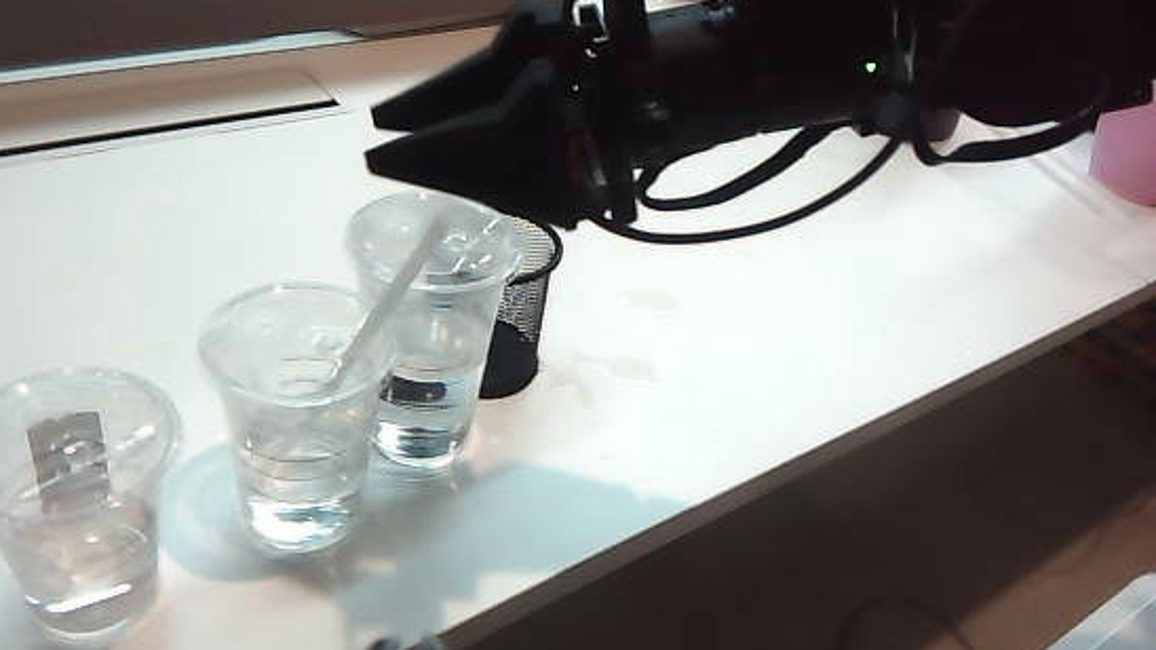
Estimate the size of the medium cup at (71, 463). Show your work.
Actual size: about 12.3 cm
Opposite edges: (18, 382), (155, 592)
Apparent size = sqrt((155 - 18)^2 + (592 - 382)^2) = 251 px
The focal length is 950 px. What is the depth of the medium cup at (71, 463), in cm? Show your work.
Depth = focal length * actual size / apparent size = 950 * 12.3 / 251 = 46.6 cm
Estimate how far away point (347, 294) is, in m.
0.50
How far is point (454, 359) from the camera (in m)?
0.53
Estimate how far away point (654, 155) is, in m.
0.38
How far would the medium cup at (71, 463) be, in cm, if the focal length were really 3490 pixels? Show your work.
Depth = focal length * actual size / apparent size = 3490 * 12.3 / 251 = 171.0 cm
